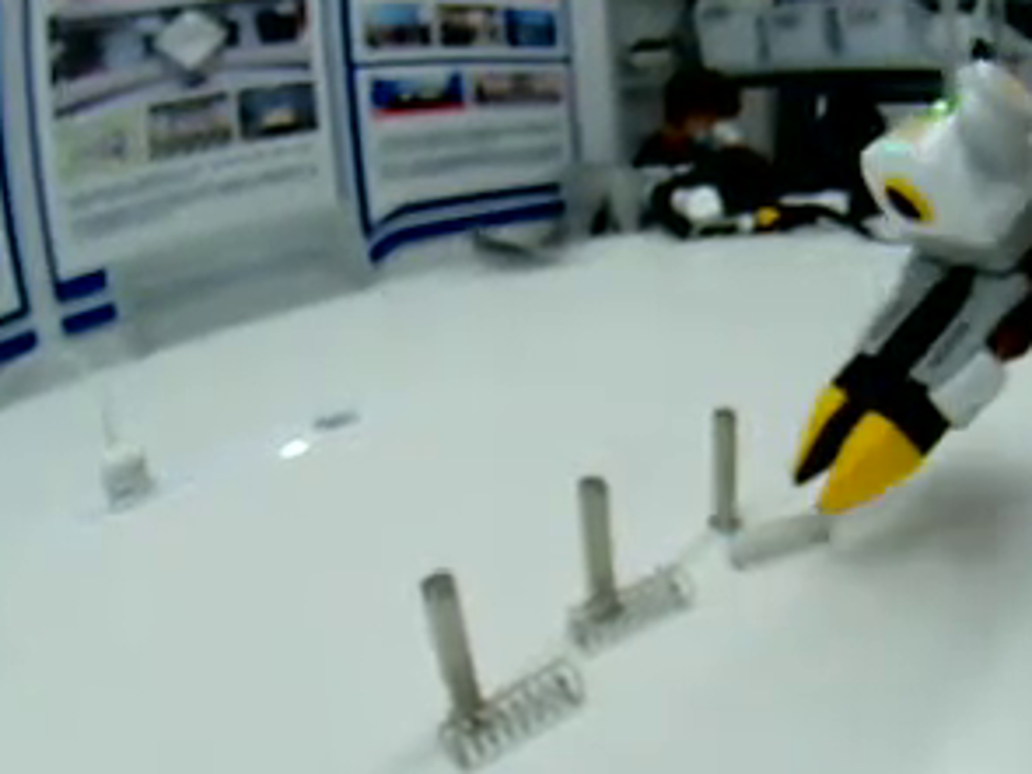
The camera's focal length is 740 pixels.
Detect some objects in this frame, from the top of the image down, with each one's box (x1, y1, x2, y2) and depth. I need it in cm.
white storage bin: [763, 0, 836, 67]; 226.0 cm
white storage bin: [693, 4, 766, 74]; 245.0 cm
small white box: [101, 445, 154, 508]; 40.6 cm
metal rod: [577, 476, 619, 616]; 27.5 cm
metal spring: [570, 567, 696, 651]; 30.8 cm
metal rod: [420, 571, 483, 721]; 22.6 cm
metal spring: [441, 658, 584, 767]; 25.3 cm

